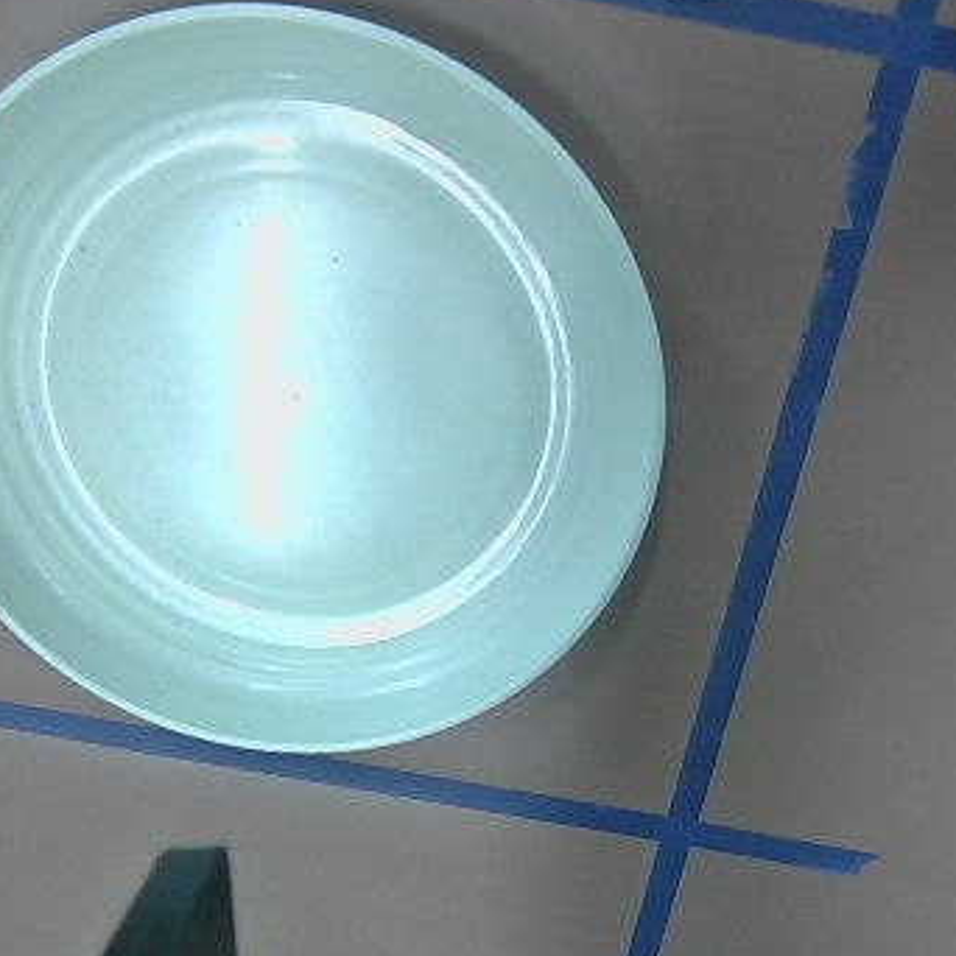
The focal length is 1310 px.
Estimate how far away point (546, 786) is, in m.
0.41
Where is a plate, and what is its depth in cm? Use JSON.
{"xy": [278, 353], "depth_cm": 34.8}
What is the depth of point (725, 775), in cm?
40.5
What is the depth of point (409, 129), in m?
0.32
